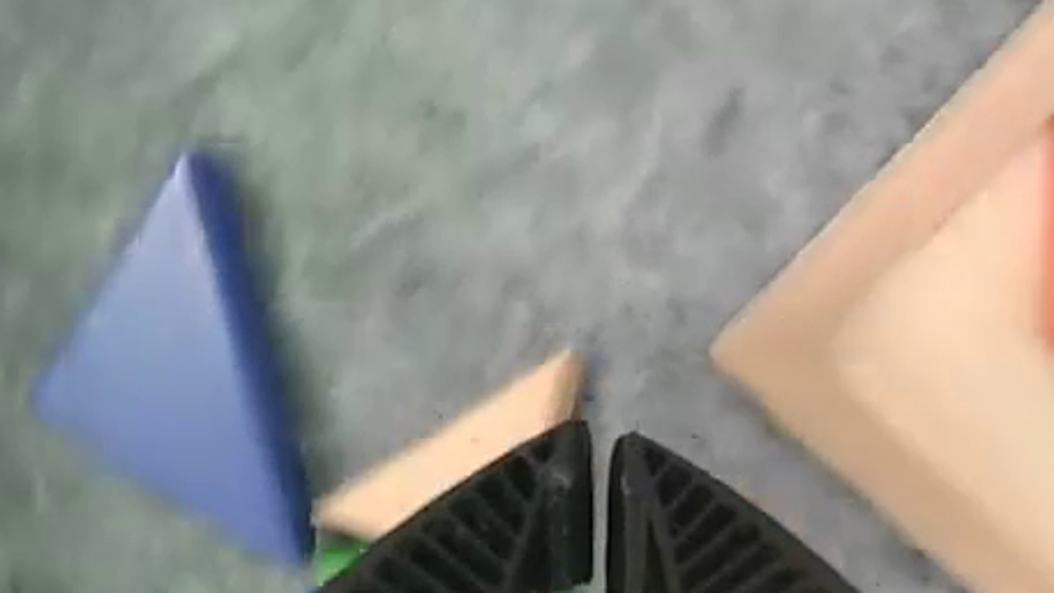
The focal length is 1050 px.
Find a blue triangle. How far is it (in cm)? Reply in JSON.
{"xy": [160, 381], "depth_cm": 15.2}
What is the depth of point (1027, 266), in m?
0.158
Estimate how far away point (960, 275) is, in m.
0.158
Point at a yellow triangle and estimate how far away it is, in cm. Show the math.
Location: (365, 508)
Edges: (330, 530), (579, 377)
Span in the image = sqrt((579 - 330)**2 + (530 - 377)**2) = 292 px
Actual span ~ 4.5 cm
Depth = focal length * actual span / span in the image = 1050 * 4.5 / 292 = 16.2 cm
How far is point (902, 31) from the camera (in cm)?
15.0
